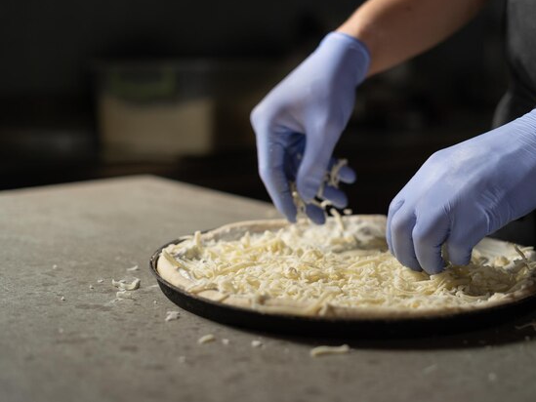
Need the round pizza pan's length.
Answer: 28.7 centimeters
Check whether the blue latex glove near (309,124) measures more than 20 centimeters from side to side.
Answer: no
